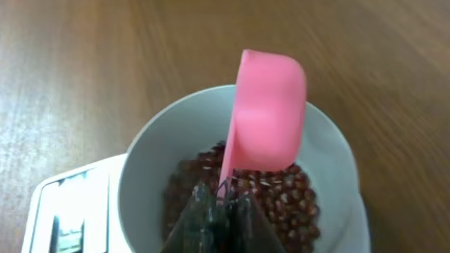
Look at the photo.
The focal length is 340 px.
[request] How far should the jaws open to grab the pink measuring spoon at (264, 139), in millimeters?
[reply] 25 millimeters.
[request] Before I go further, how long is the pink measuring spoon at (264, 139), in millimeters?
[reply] 42 millimeters.
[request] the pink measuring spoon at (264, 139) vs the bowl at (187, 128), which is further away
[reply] The bowl.
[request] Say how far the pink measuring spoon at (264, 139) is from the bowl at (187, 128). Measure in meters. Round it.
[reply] 0.11 meters.
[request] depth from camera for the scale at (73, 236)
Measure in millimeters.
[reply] 222 millimeters.
